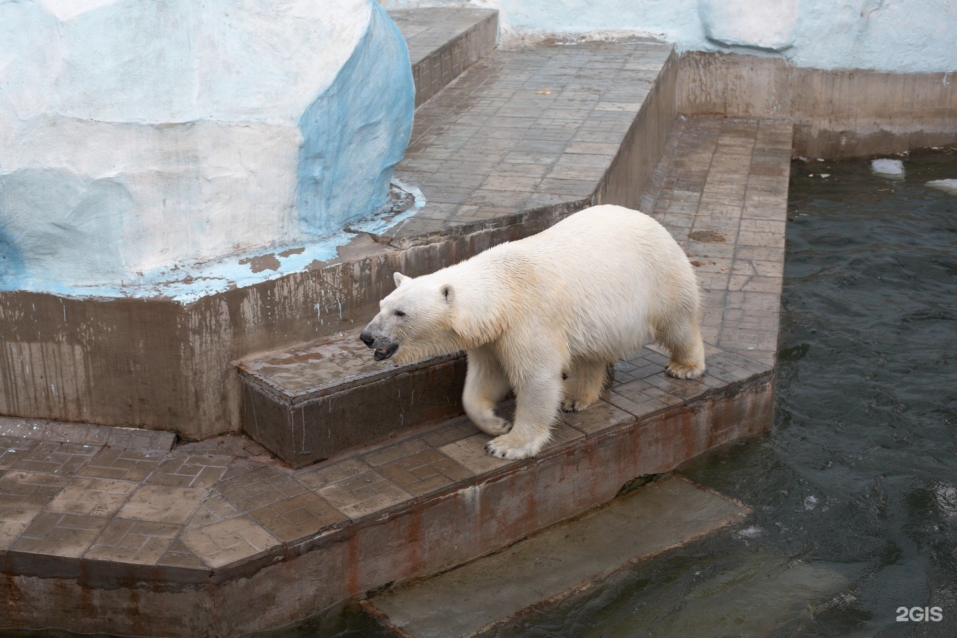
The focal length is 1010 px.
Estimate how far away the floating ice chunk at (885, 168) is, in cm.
1157.8
